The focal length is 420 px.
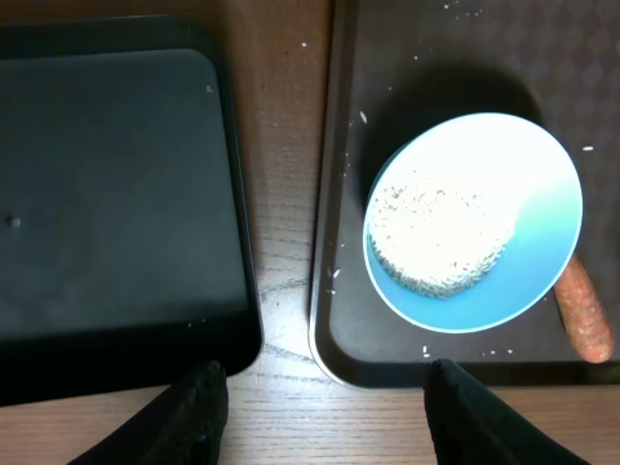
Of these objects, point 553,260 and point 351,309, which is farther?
point 351,309

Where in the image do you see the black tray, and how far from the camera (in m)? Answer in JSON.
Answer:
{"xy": [75, 194], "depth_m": 0.237}

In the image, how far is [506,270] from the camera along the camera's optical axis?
0.26 metres

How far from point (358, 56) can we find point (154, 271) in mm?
172

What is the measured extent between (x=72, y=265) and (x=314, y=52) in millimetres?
185

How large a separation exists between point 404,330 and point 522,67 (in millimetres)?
179

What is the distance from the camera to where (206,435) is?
0.272 ft

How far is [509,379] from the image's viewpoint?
0.30 meters

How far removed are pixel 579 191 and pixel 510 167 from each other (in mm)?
39

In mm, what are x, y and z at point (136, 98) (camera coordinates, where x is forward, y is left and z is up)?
(225, 92, 71)

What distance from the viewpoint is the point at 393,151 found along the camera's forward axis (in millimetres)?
246

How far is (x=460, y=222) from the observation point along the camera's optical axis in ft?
0.83

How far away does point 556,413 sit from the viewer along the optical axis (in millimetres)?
325

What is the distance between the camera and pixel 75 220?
0.24 m

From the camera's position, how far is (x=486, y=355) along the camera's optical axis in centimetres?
30.0

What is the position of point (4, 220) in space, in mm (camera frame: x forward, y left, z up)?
(238, 171, 7)

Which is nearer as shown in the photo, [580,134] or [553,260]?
[553,260]

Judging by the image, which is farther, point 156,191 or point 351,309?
point 351,309
